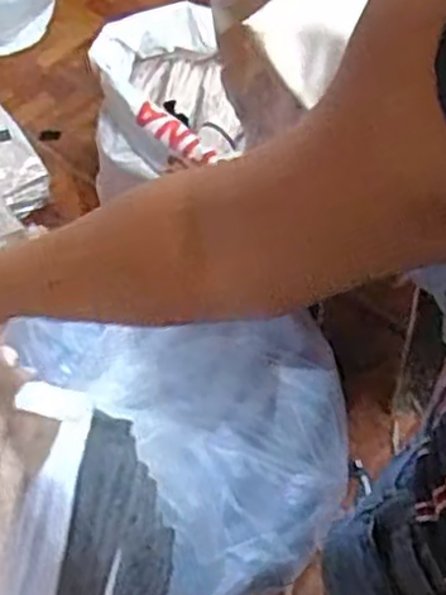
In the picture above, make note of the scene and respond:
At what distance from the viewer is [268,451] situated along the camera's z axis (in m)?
1.06

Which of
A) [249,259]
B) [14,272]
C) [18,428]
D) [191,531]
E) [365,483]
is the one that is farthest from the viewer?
[365,483]

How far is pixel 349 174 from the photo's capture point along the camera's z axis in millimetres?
270

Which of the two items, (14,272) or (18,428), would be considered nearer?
(14,272)

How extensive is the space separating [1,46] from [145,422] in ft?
3.31

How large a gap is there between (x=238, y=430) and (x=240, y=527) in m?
0.12

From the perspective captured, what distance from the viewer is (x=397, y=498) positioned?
0.48 m

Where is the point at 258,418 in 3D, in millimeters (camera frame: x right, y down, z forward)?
(48, 152, 1090)

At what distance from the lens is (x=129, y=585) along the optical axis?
0.74 meters

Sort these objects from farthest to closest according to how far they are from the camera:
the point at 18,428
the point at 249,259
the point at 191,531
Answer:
1. the point at 191,531
2. the point at 18,428
3. the point at 249,259

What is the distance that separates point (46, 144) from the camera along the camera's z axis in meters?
1.60

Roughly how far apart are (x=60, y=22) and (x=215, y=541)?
1.22 meters

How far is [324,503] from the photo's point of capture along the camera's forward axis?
1.06 metres

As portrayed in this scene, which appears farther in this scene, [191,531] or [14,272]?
[191,531]

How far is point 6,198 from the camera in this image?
4.914 ft

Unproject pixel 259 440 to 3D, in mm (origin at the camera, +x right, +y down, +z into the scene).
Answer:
(48, 175, 1072)

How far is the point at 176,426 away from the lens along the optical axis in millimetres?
1072

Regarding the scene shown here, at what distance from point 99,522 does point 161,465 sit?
0.33 metres

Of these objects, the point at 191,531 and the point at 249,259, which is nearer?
the point at 249,259

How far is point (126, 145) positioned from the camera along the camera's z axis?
1322 millimetres

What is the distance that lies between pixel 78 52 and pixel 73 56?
0.02 metres

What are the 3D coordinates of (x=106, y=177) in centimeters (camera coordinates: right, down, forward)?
(-22.1, -23.4, 159.5)

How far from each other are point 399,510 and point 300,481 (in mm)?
573
